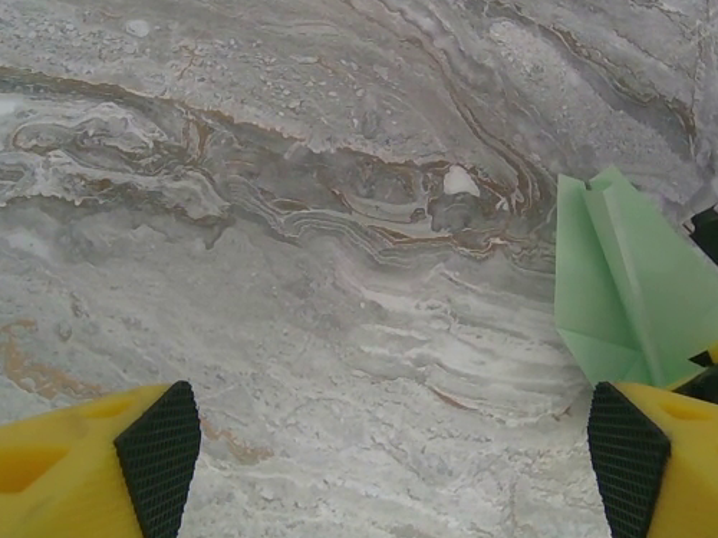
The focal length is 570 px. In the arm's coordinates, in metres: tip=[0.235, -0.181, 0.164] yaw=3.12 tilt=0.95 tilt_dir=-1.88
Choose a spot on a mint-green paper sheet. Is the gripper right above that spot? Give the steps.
Mint-green paper sheet: at (642, 303)
Going straight down, the gripper lands at: (251, 449)
Offset right in the image: about 0.192 m
Offset up in the image: about 0.074 m
Image right, in the arm's axes = (cos(yaw), sin(yaw)) = (cos(3.12), sin(3.12)) = (-1.000, 0.022)
Image up, in the arm's axes = (-sin(yaw), cos(yaw)) = (-0.022, -1.000)
Move = offset right * image right + offset up * image up = 0.192 * (-1.000, 0.022) + 0.074 * (-0.022, -1.000) = (-0.194, -0.070) m
Goal = tip + move = (0.235, -0.181) + (-0.194, -0.070) = (0.041, -0.251) m
Distance to move = sqrt((-0.194)^2 + (-0.070)^2) = 0.206 m
Lined up (within 0.02 m)? 0.206 >= 0.02, so no
